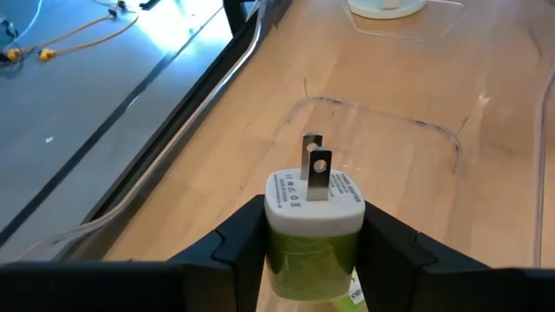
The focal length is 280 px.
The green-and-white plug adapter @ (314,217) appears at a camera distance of 0.079 meters.
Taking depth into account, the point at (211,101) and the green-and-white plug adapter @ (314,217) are 0.230 meters apart.
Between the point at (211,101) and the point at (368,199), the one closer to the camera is the point at (368,199).
